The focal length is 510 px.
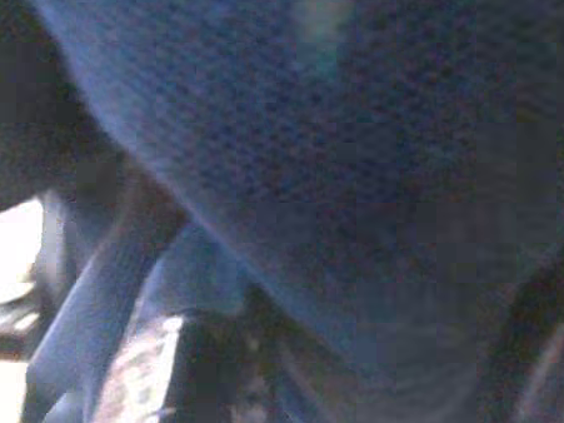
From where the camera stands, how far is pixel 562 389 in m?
0.061

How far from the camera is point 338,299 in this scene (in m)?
0.055

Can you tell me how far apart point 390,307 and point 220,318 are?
0.019 m

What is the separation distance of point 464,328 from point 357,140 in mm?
27

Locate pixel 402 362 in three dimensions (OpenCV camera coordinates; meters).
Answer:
(0.015, 0.018, 0.062)

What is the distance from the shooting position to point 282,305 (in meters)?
0.059

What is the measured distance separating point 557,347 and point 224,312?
0.039 metres

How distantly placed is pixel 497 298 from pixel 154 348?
3.9cm

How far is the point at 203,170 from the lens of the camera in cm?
5.2

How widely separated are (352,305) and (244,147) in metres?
0.020

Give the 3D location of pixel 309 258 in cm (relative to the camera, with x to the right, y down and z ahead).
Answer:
(0.3, 0.5, 5.3)

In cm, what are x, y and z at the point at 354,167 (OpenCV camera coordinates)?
(0.7, -0.4, 4.9)

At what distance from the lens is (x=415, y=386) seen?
0.219 ft

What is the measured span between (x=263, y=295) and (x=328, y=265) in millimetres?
10

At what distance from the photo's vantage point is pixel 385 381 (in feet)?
0.216

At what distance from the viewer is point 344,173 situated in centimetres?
5.0

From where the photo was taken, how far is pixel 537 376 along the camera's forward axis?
0.061m

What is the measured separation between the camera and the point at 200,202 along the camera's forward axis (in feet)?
0.175
